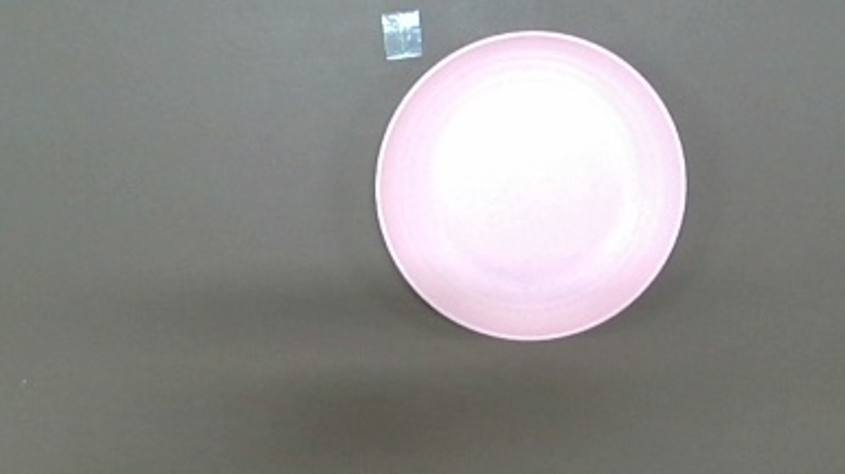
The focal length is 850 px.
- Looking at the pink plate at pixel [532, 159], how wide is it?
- Around 19.6 cm, I'd say.
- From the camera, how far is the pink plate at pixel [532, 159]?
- 55.4 cm from the camera.
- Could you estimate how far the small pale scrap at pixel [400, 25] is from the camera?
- Approximately 55.5 cm.
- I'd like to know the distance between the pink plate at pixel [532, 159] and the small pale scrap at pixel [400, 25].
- 12.2 cm
